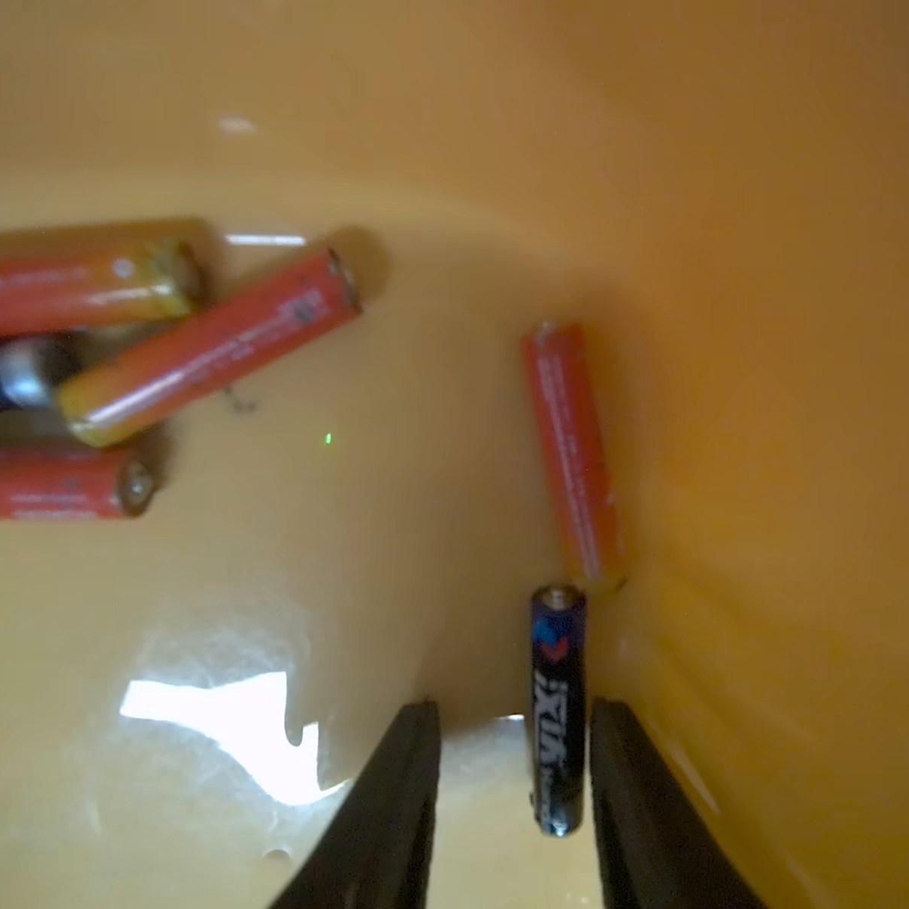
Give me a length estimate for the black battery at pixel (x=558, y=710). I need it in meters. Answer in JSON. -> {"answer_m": 0.04}
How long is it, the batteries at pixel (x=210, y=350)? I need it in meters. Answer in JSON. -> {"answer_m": 0.04}
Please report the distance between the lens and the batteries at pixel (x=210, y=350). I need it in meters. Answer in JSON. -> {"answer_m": 0.07}
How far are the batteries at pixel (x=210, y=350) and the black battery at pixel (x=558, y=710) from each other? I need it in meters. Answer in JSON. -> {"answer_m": 0.08}
